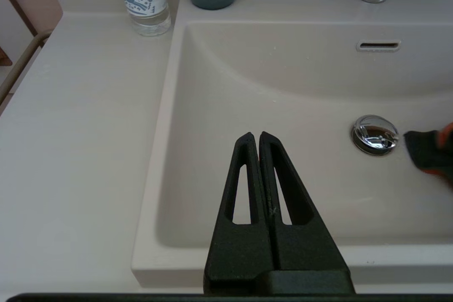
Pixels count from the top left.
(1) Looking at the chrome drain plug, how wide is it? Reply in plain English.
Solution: The width of the chrome drain plug is 2.8 inches.
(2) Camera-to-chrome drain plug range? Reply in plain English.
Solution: In this image, the depth of the chrome drain plug is roughly 17.1 inches.
